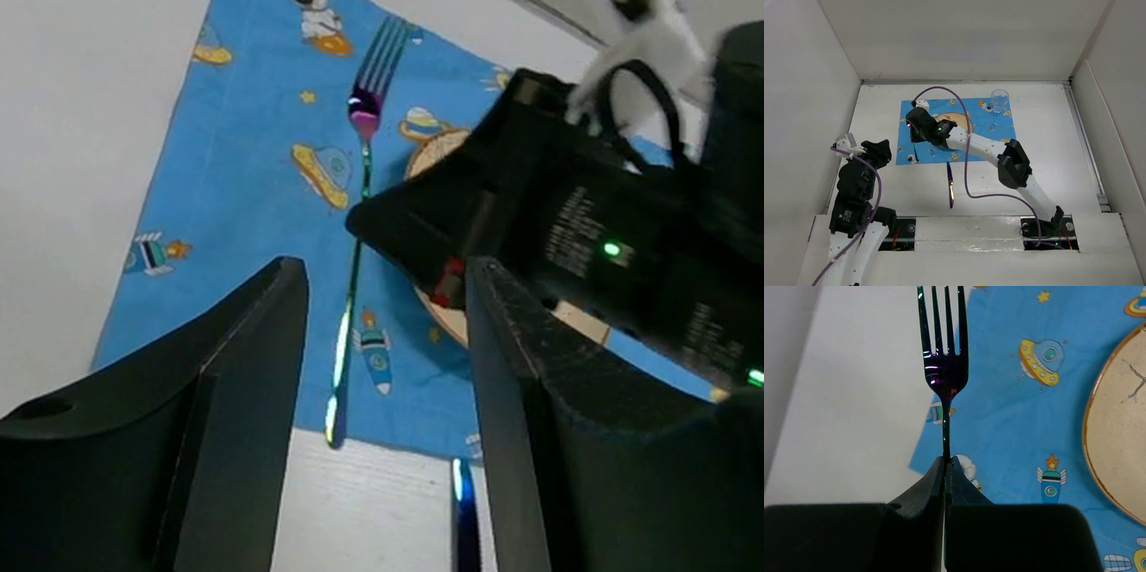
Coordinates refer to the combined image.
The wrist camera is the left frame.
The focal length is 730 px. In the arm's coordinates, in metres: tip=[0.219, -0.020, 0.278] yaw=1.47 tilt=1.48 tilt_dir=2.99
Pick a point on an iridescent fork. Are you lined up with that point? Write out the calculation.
Iridescent fork: pixel (365, 133)
Spot straight below the gripper: (121, 492)
Gap right in the picture ≈ 0.121 m
Gap up in the picture ≈ 0.262 m
Picture right, in the arm's axes = (cos(yaw), sin(yaw)) = (cos(1.47), sin(1.47)) = (0.101, 0.995)
Picture up, in the arm's axes = (-sin(yaw), cos(yaw)) = (-0.995, 0.101)
Move = gap right × picture right + gap up × picture up = 0.121 × (0.101, 0.995) + 0.262 × (-0.995, 0.101) = (-0.248, 0.147) m
Goal = tip + move = (0.219, -0.020) + (-0.248, 0.147) = (-0.029, 0.127) m
Distance to move = √((-0.248)² + 0.147²) = 0.288 m
Lined up (within 0.02 m)? 0.288 ≥ 0.02, so no
